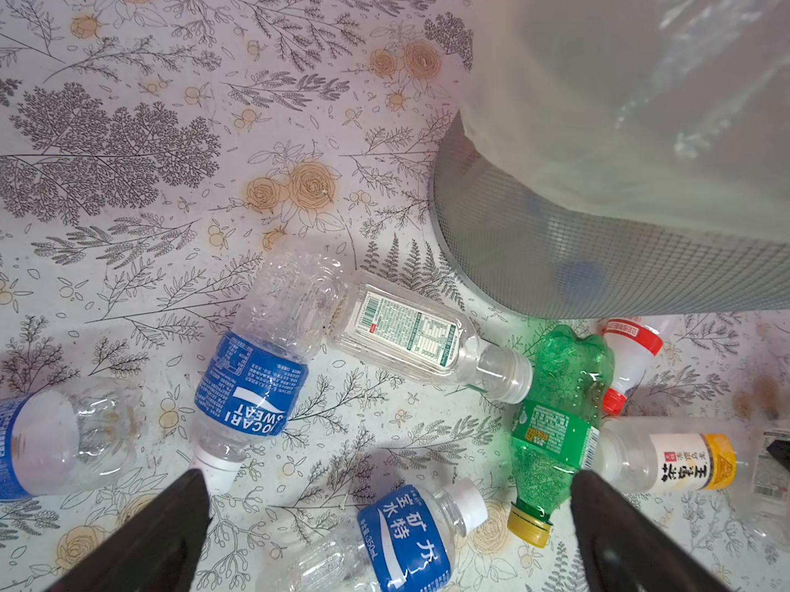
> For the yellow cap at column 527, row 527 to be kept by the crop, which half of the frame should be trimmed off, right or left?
left
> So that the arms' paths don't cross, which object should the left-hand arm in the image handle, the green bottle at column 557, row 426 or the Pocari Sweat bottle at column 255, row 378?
the Pocari Sweat bottle
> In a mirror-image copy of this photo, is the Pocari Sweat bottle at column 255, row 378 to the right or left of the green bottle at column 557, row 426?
right
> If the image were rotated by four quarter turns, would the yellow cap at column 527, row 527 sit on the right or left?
right
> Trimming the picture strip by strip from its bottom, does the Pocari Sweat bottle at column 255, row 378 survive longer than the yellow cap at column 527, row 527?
yes
